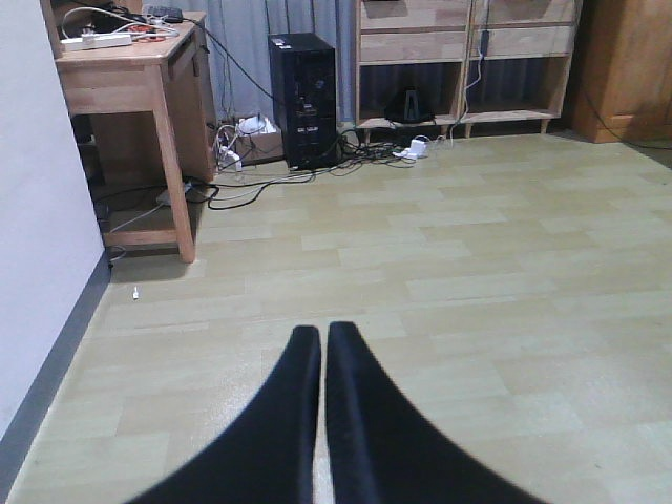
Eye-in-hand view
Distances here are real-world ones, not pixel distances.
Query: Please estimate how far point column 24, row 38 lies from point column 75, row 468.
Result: 1.04 m
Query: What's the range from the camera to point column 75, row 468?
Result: 1.15 m
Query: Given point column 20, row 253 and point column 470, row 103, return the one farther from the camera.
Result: point column 470, row 103
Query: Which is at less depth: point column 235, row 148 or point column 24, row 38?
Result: point column 24, row 38
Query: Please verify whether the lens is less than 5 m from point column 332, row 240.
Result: yes
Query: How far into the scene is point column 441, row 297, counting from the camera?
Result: 1.66 m
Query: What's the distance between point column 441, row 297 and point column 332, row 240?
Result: 0.51 m
